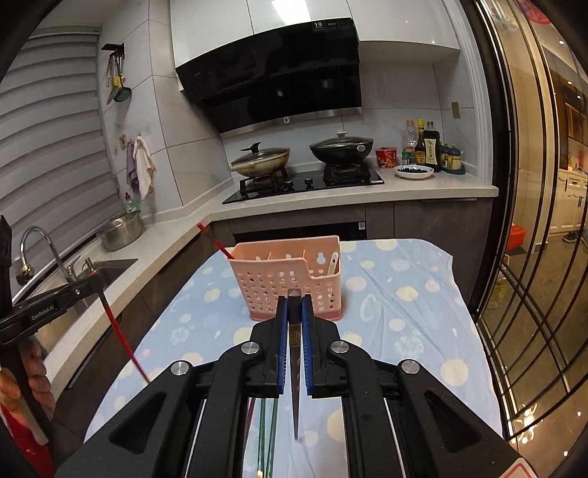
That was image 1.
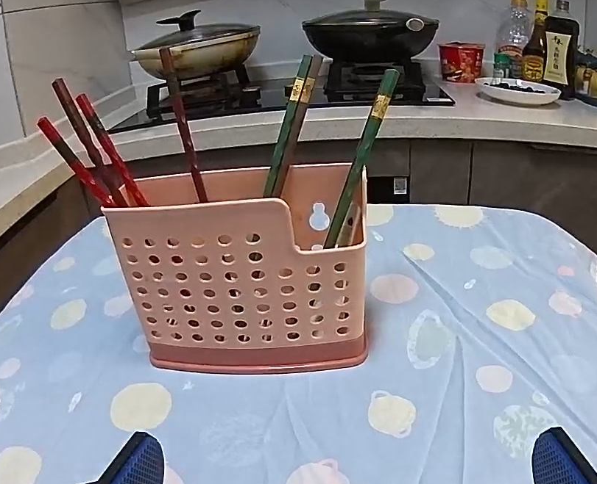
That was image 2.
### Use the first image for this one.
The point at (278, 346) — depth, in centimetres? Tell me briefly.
The camera is 8 centimeters from the point at (278, 346).

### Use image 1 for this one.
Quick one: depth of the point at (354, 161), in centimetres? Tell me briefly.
It's about 101 centimeters away.

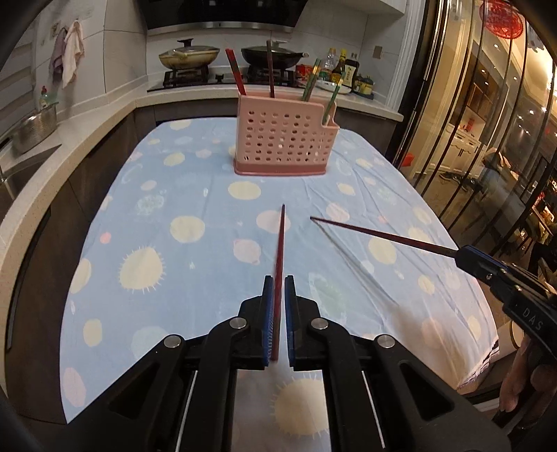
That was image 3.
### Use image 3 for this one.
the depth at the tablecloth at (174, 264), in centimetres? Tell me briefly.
It's about 23 centimeters away.

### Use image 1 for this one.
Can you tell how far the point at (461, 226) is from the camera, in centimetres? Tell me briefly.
Looks like 81 centimeters.

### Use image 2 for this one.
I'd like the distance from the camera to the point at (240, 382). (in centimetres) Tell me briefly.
Roughly 34 centimeters from the viewpoint.

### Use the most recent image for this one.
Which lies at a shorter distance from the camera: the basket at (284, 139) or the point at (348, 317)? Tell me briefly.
The point at (348, 317) is nearer.

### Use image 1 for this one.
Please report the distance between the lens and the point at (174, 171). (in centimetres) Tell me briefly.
92 centimeters or so.

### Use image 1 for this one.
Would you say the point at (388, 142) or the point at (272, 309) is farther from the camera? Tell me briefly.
The point at (388, 142) is the more distant one.

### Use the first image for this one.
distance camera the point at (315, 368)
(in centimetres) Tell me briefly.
I'd estimate 7 centimeters.

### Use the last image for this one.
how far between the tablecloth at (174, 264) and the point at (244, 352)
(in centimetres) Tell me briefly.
It's about 20 centimeters.

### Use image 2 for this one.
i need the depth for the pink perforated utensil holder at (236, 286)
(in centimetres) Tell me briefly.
It's about 31 centimeters away.

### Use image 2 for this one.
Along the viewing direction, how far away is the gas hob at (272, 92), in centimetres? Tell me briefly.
107 centimeters, roughly.

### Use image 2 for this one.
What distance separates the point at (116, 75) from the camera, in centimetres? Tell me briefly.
Roughly 128 centimeters.

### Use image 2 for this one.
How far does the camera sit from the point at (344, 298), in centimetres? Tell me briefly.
I'd estimate 33 centimeters.

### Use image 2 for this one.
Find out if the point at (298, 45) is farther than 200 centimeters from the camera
no

